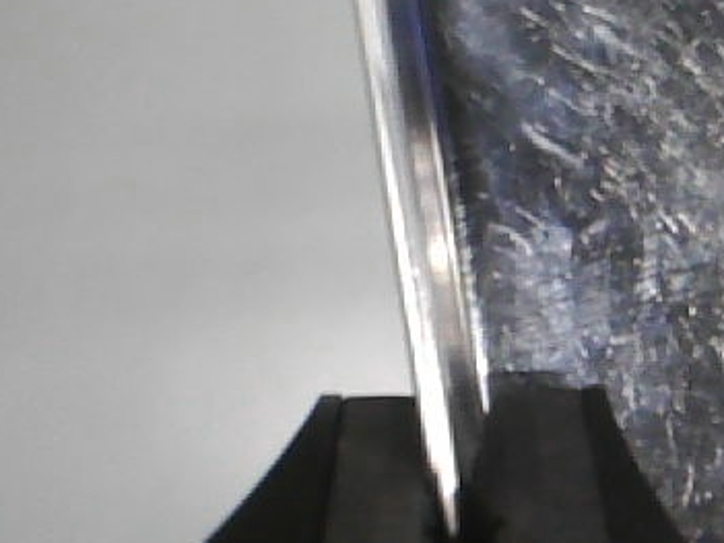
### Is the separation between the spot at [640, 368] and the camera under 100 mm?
No.

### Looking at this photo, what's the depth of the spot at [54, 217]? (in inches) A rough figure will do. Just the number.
59

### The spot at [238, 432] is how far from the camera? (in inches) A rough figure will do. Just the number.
53

